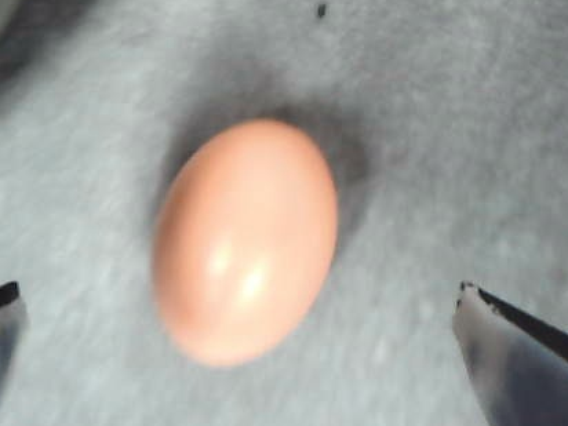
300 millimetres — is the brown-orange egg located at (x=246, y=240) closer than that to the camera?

yes

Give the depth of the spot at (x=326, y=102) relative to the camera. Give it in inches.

approximately 6.7 inches

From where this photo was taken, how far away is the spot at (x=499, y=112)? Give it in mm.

approximately 169 millimetres

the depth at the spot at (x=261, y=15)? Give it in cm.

approximately 16.8 centimetres

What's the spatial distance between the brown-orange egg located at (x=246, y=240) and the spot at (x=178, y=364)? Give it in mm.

approximately 58 millimetres

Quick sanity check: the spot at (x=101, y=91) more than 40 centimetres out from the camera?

no

